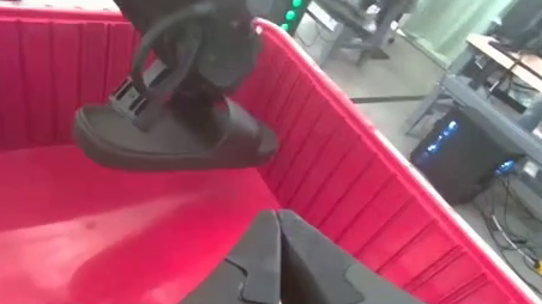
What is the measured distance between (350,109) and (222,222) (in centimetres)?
23.7

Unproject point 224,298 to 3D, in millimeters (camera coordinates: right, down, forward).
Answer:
(-7, 23, 60)

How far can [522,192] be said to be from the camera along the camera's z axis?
123.93 inches

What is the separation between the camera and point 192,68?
34.7cm

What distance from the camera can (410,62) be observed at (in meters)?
4.624

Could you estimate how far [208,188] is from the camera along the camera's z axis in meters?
0.593

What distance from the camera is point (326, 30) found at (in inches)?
146.72

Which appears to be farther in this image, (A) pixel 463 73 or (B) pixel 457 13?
(B) pixel 457 13

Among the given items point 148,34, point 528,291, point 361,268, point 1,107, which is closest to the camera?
point 361,268

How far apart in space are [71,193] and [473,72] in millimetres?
3209

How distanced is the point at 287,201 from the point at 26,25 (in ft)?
1.359

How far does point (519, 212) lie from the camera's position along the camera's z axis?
305.9cm

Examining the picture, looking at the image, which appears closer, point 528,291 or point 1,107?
point 528,291

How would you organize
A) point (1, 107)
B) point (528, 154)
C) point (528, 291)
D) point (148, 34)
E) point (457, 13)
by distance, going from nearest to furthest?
point (148, 34) < point (528, 291) < point (1, 107) < point (528, 154) < point (457, 13)

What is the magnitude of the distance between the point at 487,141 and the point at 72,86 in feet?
8.861

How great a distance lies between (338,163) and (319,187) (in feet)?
0.171

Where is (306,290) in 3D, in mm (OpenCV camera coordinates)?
(6, 25, 70)

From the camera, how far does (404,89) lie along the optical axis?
12.865ft

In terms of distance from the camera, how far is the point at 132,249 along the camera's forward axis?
46.8 centimetres

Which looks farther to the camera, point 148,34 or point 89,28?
point 89,28

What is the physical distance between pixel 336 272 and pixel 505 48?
3280mm

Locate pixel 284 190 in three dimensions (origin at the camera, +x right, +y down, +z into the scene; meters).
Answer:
(0.020, 0.061, 0.608)

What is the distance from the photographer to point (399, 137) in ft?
10.150
